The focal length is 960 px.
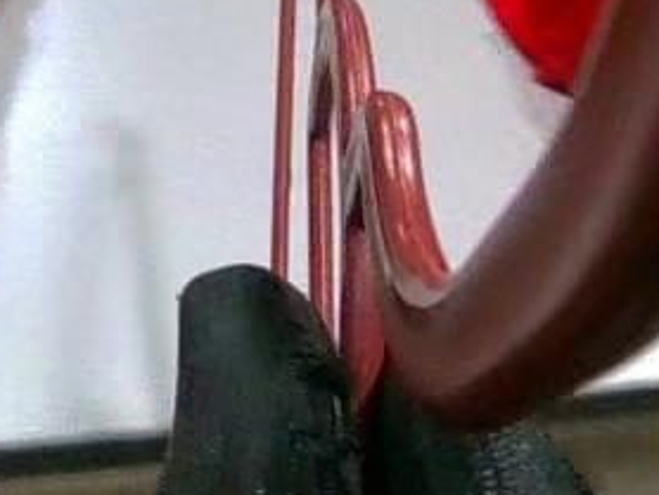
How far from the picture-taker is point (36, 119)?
0.393m

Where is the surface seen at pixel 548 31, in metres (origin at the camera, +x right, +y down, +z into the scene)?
(0.113, -0.112, 0.510)

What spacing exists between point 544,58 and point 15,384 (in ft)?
1.081

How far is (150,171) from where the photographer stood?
1.223ft

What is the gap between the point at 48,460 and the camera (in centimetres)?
25.8

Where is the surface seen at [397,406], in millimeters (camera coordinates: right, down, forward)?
(5, 12, 75)

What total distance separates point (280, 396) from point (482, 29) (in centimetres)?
49.2

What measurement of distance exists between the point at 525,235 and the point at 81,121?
35.8cm

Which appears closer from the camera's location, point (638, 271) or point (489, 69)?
point (638, 271)

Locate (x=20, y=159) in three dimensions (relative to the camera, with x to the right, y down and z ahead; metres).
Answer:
(-0.120, -0.034, 0.366)

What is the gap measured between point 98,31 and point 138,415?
25.8 centimetres

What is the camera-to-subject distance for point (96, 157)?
1.232 ft

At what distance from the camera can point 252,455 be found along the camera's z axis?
0.065 metres

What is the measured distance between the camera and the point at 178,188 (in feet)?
1.200

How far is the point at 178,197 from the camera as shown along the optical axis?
360 millimetres

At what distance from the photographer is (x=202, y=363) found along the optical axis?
7.7 cm

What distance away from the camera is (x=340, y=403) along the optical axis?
72mm

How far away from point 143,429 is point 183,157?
0.479ft
